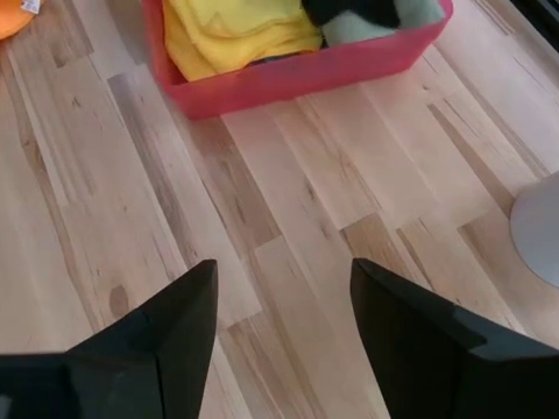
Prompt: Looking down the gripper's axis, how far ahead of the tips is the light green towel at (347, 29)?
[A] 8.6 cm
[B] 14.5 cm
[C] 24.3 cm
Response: C

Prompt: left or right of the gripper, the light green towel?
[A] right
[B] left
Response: A

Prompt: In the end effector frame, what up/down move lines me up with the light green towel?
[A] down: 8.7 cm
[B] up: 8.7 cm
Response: B

